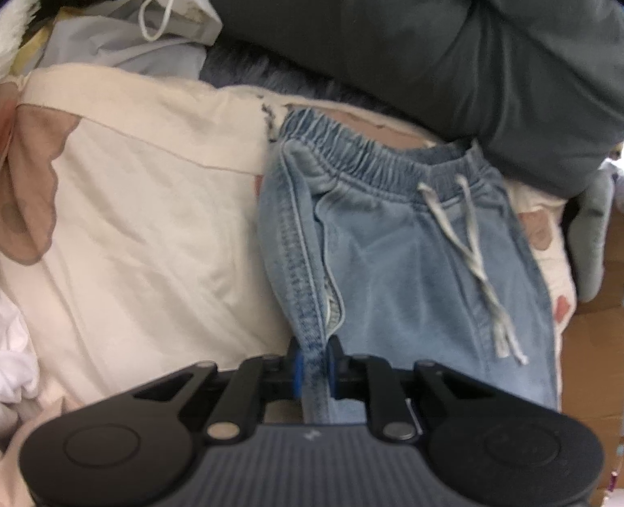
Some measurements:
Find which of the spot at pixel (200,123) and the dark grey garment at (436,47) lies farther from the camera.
dark grey garment at (436,47)
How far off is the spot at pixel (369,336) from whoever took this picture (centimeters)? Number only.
21.1
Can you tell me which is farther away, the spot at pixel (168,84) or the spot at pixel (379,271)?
spot at pixel (379,271)
